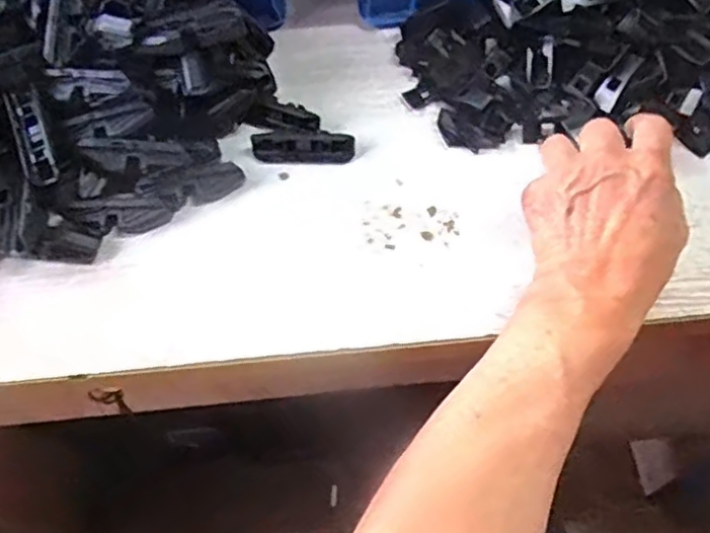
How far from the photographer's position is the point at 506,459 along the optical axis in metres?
0.313

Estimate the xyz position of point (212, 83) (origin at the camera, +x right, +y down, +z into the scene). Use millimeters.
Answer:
(-98, -125, 450)

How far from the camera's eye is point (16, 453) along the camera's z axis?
0.911 m

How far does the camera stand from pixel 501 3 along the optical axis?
493mm

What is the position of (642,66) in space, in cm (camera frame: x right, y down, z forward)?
(20.2, -14.0, 46.2)

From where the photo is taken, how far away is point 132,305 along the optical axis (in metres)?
0.433

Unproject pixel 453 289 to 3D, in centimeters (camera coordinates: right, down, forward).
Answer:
(6.3, 1.5, 42.2)

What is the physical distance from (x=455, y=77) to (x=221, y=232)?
0.210m

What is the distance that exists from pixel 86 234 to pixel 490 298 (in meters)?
0.272

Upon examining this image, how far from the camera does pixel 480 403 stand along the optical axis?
325 millimetres

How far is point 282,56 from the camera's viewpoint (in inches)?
20.62

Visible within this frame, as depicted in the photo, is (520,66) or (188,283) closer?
(188,283)

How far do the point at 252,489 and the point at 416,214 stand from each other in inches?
29.62

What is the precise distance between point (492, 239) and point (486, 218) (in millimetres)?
18

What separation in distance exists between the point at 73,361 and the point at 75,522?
26.51 inches

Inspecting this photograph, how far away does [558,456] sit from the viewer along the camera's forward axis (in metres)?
0.320

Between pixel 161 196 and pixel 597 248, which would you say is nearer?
pixel 597 248

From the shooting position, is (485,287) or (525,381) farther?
(485,287)

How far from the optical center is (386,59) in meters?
0.528

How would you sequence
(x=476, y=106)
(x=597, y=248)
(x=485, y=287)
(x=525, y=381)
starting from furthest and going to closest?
(x=476, y=106) > (x=485, y=287) > (x=597, y=248) > (x=525, y=381)

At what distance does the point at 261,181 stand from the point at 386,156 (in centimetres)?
9.2

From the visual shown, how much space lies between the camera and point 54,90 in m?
0.440

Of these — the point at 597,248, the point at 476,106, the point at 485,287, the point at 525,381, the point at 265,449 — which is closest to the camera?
the point at 525,381
